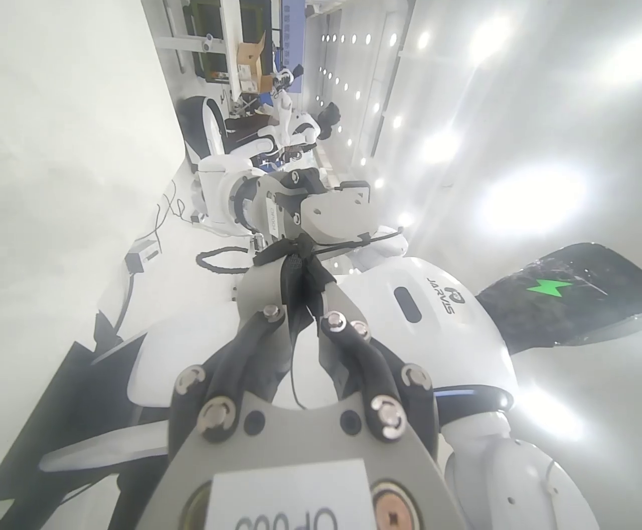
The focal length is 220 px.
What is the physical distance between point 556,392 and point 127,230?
4.669 m

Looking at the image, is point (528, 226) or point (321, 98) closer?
point (528, 226)

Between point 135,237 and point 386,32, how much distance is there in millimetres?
6592

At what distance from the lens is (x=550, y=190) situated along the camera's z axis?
2824 mm

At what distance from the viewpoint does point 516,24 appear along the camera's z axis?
2983 millimetres

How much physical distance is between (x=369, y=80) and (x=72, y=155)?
6681mm

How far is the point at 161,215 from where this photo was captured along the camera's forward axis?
5.595ft

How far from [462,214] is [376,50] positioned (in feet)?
13.424

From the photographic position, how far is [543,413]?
3001 millimetres

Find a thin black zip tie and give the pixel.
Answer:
[295, 381]

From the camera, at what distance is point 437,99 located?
4.029 m

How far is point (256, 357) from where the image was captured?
0.078 m

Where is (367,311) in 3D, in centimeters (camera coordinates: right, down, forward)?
(10.4, 8.4, 39.1)

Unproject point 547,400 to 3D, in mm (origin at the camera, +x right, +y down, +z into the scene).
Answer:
(3181, 1831, 2978)

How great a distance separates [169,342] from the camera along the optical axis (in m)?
0.397

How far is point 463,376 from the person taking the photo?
31.2cm

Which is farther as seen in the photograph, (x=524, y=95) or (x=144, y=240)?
(x=524, y=95)
